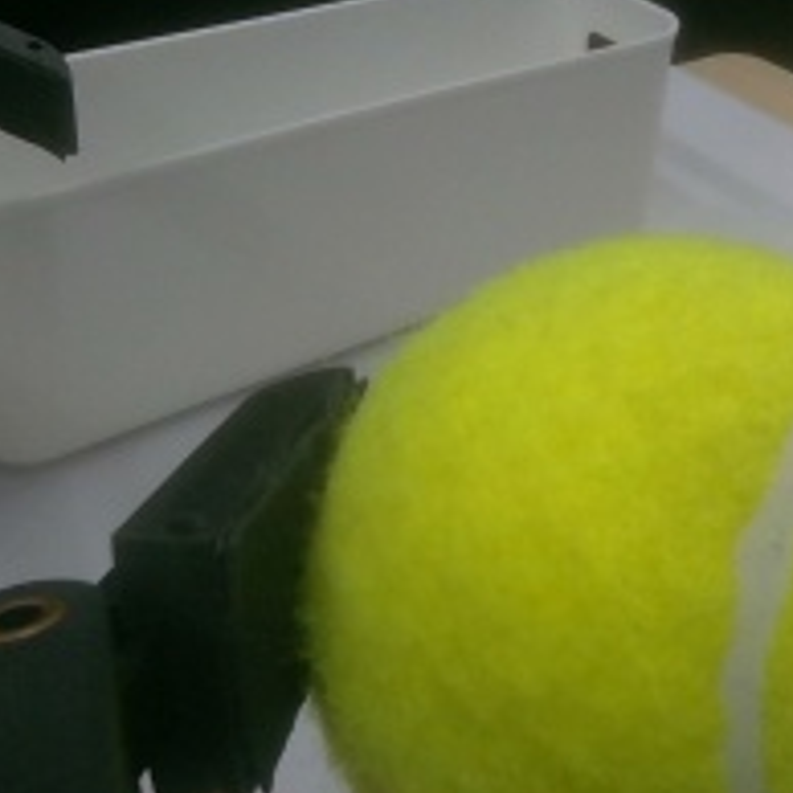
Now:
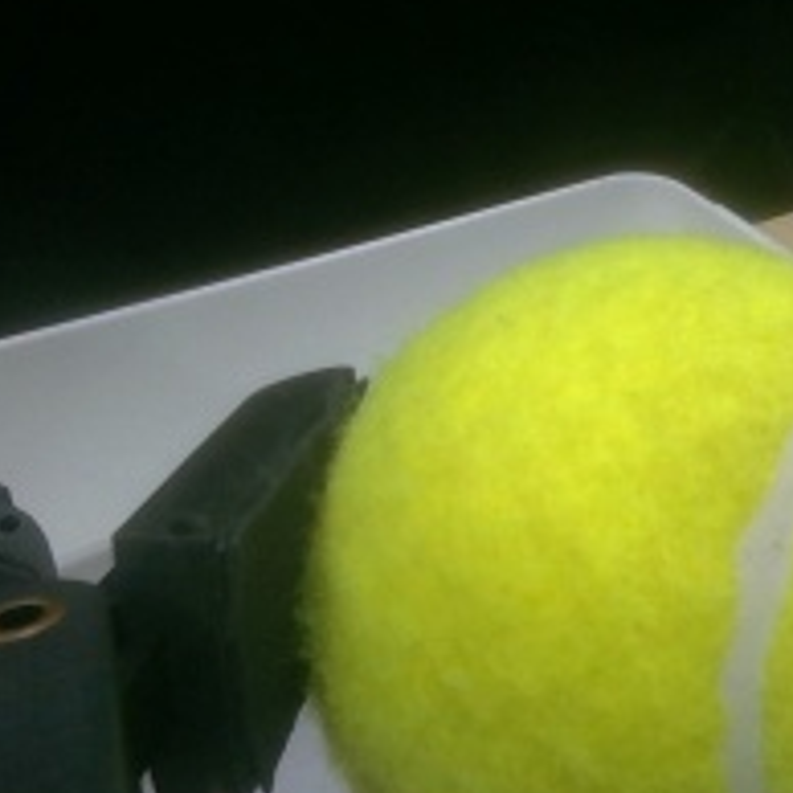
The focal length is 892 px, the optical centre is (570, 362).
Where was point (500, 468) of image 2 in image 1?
moved
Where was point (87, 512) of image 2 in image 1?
[69, 248]
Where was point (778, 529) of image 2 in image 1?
moved
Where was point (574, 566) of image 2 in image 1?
moved
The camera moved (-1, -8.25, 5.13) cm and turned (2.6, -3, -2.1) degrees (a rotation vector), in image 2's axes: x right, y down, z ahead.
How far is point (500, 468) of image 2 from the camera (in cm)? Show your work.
Same point in image 1: it moved, so can't triangulate
Estimated depth: about 6.5 cm
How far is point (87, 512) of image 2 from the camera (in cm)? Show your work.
Same point in image 1: (69, 248)
Lens distortion: small
Corrected for the turn = (69, 248) rotated by (-2.6, 3, 2.1) degrees = (135, 275)
Shift in y = 275 - 512 = -237 px
Pixels from centre = 275 - 362 = -87 px
Depth = (focal length * move down - pixels from centre * move ahead) / shift = (892 * (-8.25) - (-87) * 5.13) / (-237) = (-7359 - (-446.31)) / (-237) = -6912.69 / (-237) = 29.2 cm
